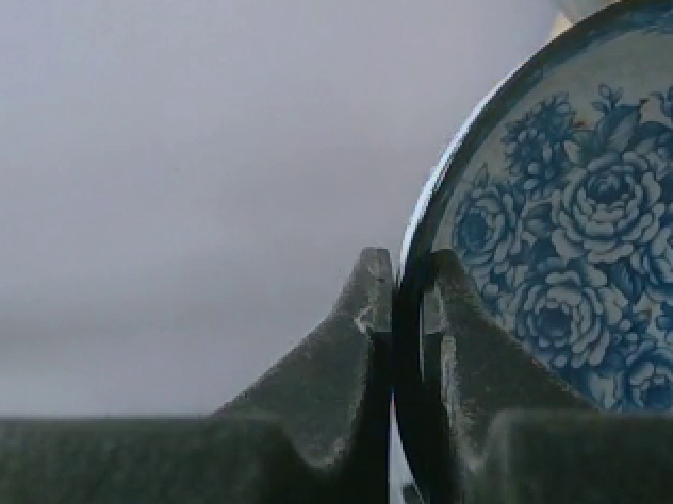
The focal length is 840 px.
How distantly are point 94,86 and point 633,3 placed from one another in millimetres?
527

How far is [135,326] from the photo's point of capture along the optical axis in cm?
70.9

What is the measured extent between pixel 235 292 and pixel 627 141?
1.871ft

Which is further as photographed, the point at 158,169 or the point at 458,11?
the point at 158,169

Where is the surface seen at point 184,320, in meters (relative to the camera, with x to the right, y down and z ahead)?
(-0.124, 0.054, 0.711)

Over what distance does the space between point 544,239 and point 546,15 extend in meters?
0.499

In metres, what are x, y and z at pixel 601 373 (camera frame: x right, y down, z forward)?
(0.052, 0.024, 0.163)

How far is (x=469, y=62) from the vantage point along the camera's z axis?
2.034 ft

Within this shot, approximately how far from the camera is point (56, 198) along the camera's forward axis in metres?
0.646

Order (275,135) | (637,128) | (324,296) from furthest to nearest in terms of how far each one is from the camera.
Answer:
(324,296) → (275,135) → (637,128)

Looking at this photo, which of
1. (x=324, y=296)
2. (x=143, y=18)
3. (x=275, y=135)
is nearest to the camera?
(x=143, y=18)

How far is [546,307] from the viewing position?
15.8cm

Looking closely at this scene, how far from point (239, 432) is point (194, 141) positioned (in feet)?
2.009

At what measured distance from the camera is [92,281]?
68.4cm

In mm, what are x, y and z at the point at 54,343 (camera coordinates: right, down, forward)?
(-227, 72, 710)

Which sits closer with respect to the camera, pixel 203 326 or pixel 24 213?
pixel 24 213

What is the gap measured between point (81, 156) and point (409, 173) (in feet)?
0.812

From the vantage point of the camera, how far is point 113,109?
2.020ft

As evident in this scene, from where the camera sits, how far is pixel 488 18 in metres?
0.604

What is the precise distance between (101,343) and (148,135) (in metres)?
0.190

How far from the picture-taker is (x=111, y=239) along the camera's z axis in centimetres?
66.7

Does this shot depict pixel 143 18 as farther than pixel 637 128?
Yes

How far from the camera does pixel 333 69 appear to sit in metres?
0.614
